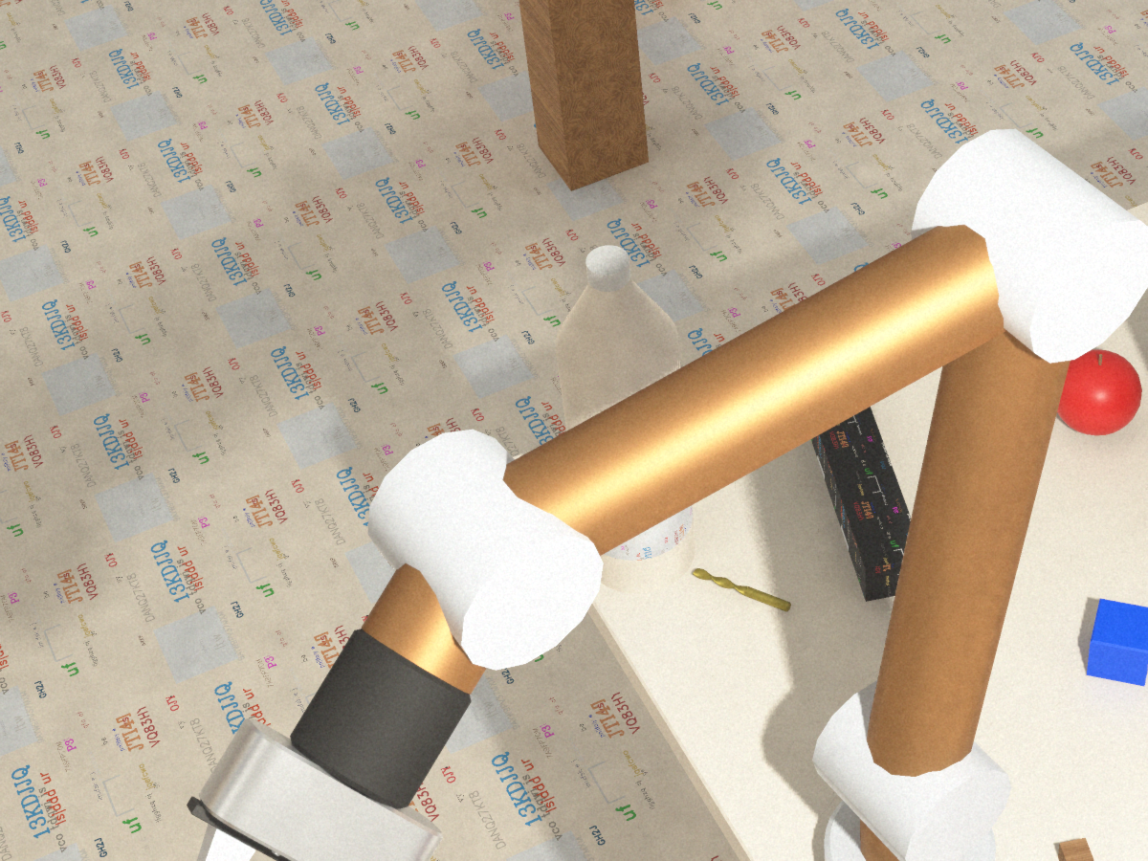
- Is the spot at pixel column 297, row 819 at a shallower depth than the box at column 866, row 501?
- Yep
- Estimate the camera's range to the spot at pixel column 781, row 523.
- ~6.1 feet
- Ranking the spot at pixel column 693, row 518 and the spot at pixel column 415, row 543 by distance from the camera, which comes out farther?
- The spot at pixel column 693, row 518
- Out of the spot at pixel column 718, row 845 and the spot at pixel column 371, row 430, which is closer in?
- The spot at pixel column 718, row 845
- Compute the depth of the spot at pixel column 581, row 632 in camera coordinates.
- ~8.9 feet
